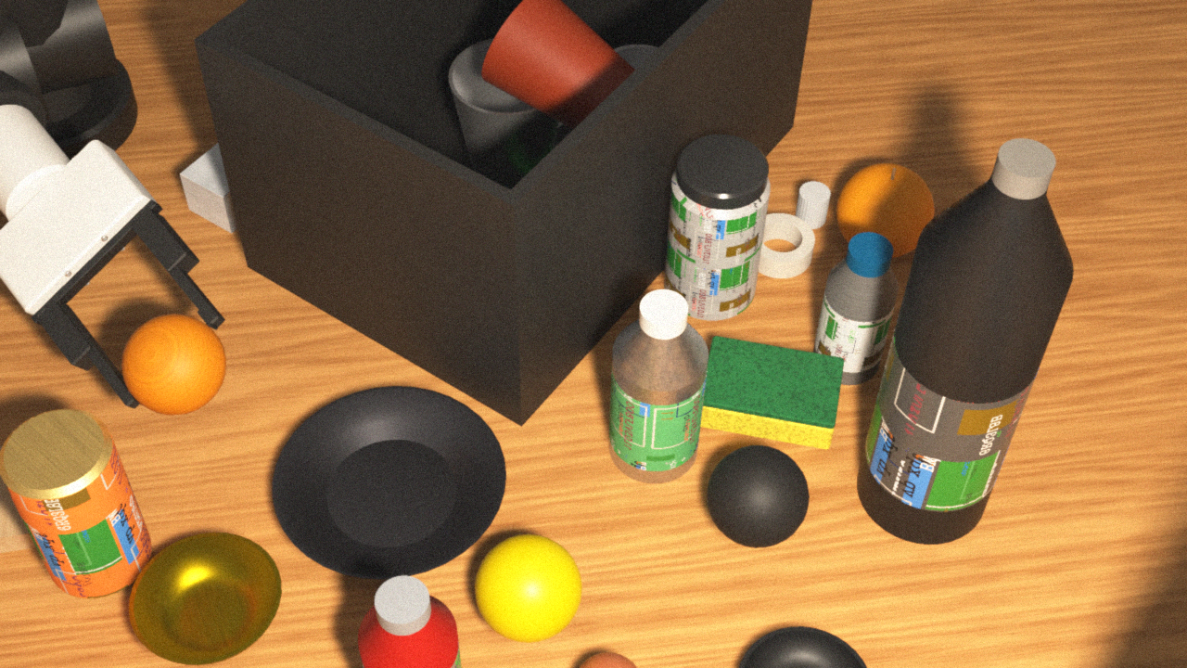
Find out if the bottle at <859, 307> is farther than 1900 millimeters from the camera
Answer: No.
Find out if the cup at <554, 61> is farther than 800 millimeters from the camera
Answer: Yes.
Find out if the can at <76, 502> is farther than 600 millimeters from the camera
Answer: Yes.
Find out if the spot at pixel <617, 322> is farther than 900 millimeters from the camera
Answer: Yes.
